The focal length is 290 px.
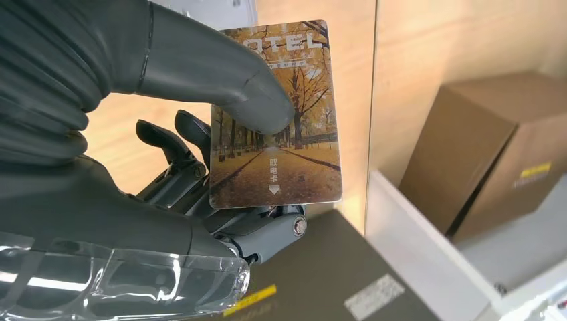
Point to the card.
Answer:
[286, 175]

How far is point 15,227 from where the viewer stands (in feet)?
0.222

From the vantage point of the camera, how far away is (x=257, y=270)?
436 mm
